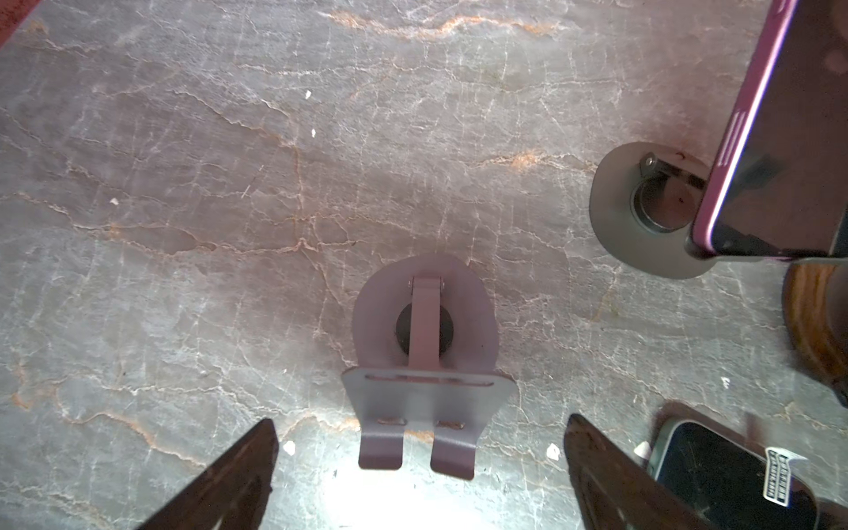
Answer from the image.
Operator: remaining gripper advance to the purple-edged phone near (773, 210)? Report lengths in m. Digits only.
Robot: 0.051
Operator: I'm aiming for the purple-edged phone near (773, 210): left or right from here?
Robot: right
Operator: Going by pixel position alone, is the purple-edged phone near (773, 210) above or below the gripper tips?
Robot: Above
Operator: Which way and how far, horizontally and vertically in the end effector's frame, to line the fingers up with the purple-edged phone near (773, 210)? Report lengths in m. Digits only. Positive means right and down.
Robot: (+0.141, -0.052)
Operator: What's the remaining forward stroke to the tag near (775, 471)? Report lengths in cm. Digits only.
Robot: 2.5
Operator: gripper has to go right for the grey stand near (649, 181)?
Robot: Yep
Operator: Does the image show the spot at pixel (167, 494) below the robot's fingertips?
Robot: Yep
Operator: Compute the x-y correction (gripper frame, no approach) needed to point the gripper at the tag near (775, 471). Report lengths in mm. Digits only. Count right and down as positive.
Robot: (+178, +65)
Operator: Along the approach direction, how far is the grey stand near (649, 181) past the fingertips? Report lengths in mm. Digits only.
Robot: 122
